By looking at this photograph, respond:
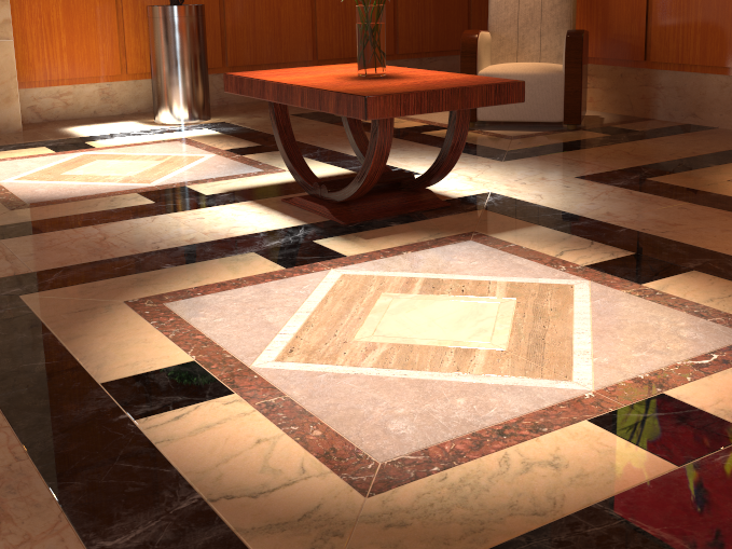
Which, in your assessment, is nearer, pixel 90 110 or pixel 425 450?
pixel 425 450

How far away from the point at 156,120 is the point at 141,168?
5.49 feet

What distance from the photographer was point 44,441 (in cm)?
202

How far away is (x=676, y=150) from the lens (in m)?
5.04

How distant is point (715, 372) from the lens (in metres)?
2.29

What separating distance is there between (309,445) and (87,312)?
1087mm

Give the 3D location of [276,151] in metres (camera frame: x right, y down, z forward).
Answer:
(-0.50, -0.68, 5.28)

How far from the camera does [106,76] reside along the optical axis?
22.2 feet

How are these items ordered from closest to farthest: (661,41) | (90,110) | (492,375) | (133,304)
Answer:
(492,375) < (133,304) < (661,41) < (90,110)

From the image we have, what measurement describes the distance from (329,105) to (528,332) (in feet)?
4.22

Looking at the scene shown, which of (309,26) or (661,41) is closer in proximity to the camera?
(661,41)

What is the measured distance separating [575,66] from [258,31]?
277 cm

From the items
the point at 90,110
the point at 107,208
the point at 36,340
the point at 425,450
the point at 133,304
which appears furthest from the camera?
the point at 90,110

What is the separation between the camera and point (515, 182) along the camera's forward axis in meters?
4.35

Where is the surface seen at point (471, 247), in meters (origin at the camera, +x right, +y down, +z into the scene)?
(0.37, -0.10, 3.35)

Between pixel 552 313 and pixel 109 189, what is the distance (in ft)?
8.13

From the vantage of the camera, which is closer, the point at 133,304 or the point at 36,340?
the point at 36,340

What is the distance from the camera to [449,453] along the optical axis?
6.37 ft

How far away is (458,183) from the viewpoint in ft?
14.3

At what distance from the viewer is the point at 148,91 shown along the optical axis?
699cm

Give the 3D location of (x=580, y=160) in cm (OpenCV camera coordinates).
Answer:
(109, -58, 484)

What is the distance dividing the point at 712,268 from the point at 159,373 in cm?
178

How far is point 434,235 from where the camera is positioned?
3.51m
